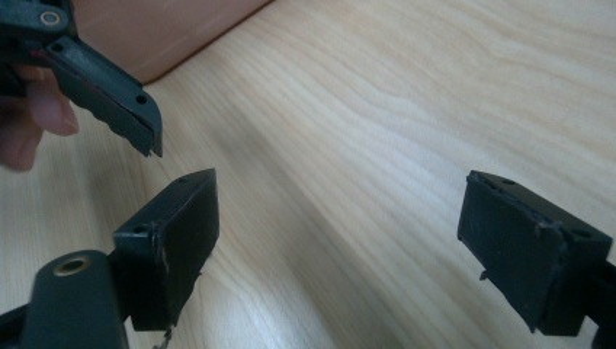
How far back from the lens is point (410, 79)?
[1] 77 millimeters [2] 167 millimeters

2

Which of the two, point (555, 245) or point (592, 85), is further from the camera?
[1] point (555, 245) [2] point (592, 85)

2

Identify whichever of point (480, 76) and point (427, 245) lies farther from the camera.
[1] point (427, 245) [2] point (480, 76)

2

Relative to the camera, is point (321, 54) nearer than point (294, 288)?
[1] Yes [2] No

2

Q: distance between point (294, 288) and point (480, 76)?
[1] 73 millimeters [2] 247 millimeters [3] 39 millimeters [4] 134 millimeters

4

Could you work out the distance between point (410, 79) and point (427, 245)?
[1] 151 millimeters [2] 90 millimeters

2

